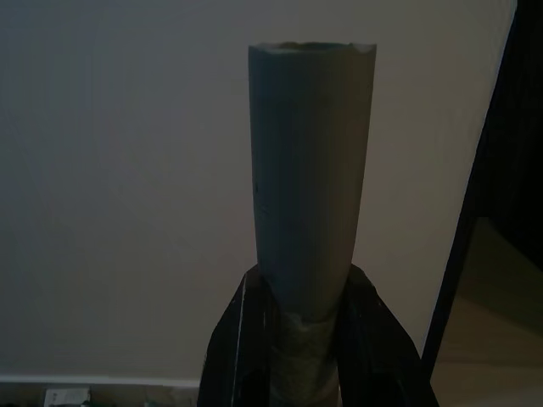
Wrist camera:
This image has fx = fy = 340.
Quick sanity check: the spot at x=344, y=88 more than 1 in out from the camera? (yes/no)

Yes.

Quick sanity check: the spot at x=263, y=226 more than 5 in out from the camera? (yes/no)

No.

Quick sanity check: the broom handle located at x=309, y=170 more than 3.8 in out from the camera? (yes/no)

No.

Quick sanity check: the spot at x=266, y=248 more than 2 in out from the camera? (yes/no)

Yes.

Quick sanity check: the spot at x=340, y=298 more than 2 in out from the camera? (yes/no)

Yes.

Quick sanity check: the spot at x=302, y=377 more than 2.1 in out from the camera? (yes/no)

Yes.

